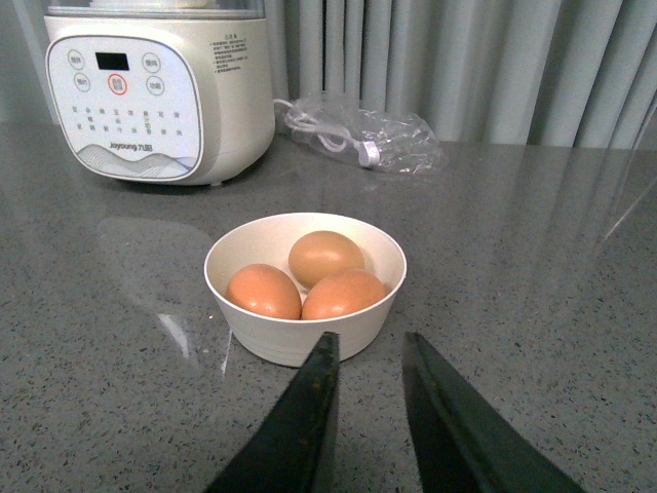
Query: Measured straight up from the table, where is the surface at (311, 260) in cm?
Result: 4 cm
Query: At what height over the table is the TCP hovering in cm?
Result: 11 cm
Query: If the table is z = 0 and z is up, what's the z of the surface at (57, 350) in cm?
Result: 0 cm
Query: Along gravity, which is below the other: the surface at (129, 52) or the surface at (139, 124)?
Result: The surface at (139, 124)
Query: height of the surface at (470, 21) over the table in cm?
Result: 16 cm
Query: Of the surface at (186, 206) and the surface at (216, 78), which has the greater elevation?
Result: The surface at (216, 78)
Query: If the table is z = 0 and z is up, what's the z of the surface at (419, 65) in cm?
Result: 10 cm
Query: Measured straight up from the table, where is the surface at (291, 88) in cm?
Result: 6 cm
